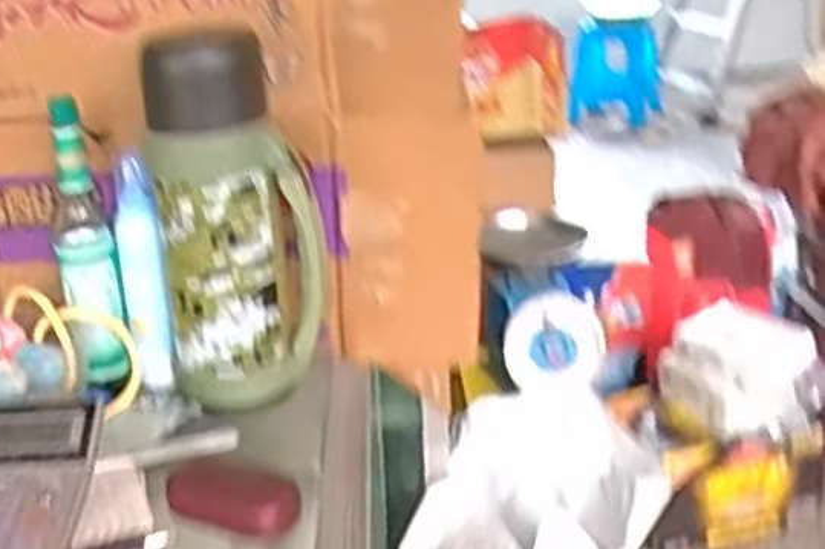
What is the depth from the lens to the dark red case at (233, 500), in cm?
61.8
